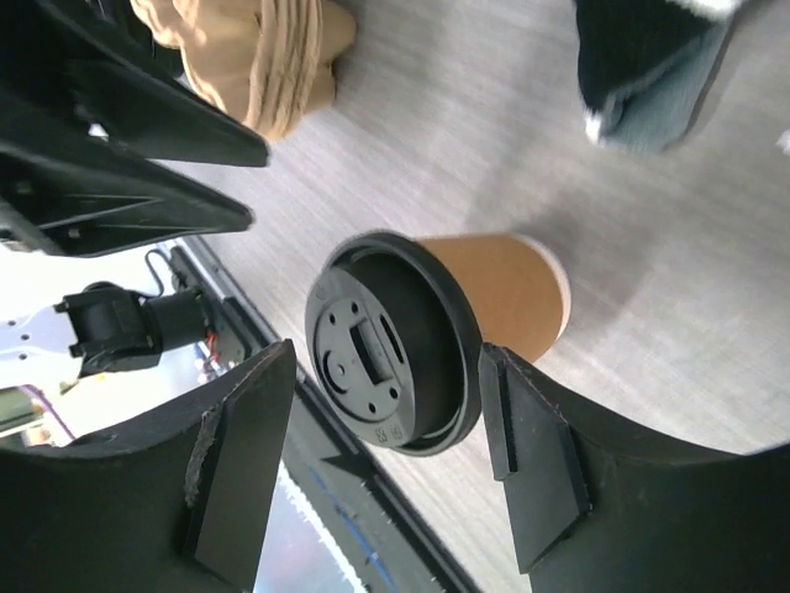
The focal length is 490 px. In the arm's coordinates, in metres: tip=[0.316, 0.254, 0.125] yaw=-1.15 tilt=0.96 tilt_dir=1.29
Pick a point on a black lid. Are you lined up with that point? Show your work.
Black lid: at (393, 334)
Where the gripper would land if lowered vertically: (438, 335)
Gap right in the picture: about -0.009 m
Gap up in the picture: about 0.001 m
Picture right, in the arm's axes = (cos(yaw), sin(yaw)) = (cos(-1.15), sin(-1.15)) = (0.408, -0.913)
Picture up, in the arm's axes = (-sin(yaw), cos(yaw)) = (0.913, 0.408)
Move = gap right * picture right + gap up * picture up = -0.009 * (0.408, -0.913) + 0.001 * (0.913, 0.408) = (-0.003, 0.009) m
Target = tip + move = (0.316, 0.254) + (-0.003, 0.009) = (0.313, 0.263) m
Length of the move = sqrt((-0.003)^2 + 0.009^2) = 0.009 m
Lined up (within 0.02 m)? 0.009 < 0.02, so yes
